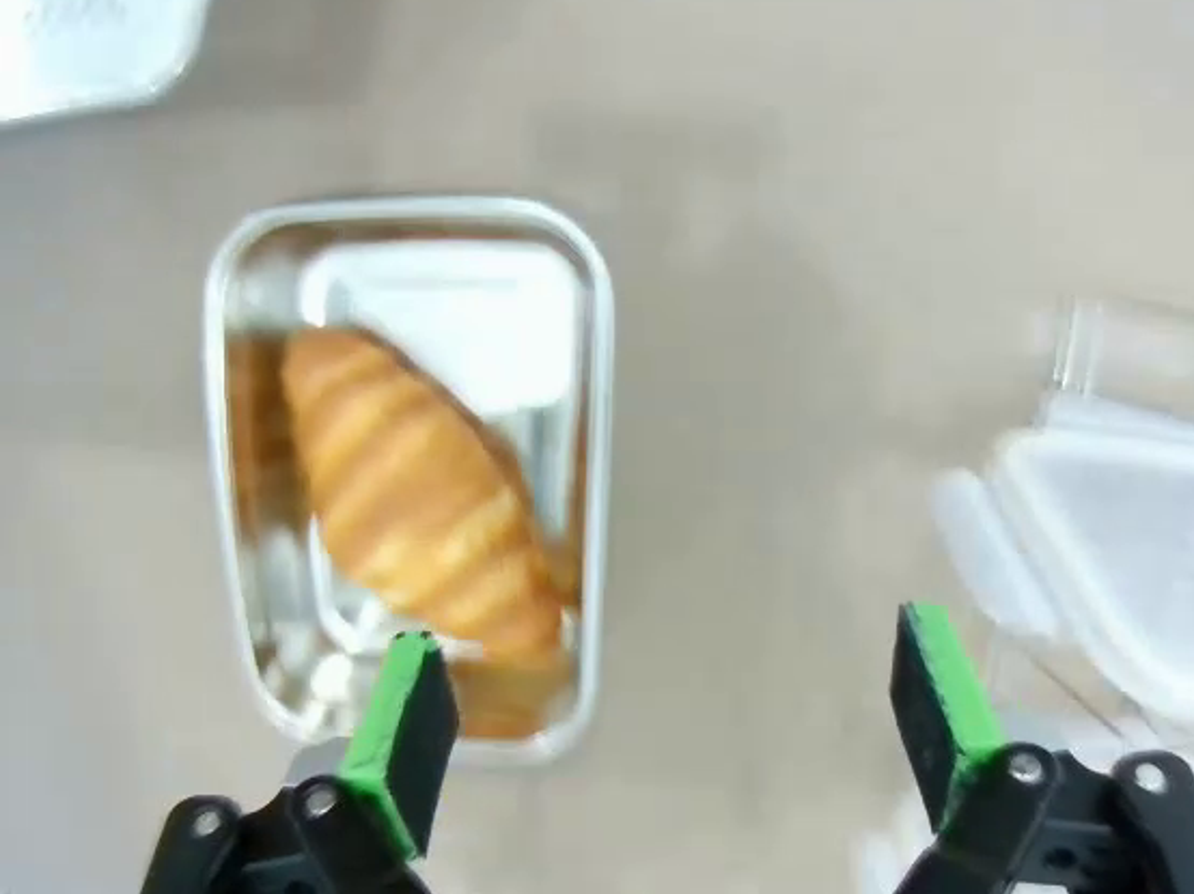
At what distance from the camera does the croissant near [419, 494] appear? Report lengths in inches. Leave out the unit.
9.6

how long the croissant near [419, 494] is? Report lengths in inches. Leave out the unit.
4.3

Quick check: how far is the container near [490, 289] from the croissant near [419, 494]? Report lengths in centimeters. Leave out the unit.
7.9

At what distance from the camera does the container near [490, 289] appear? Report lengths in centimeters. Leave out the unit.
27.1

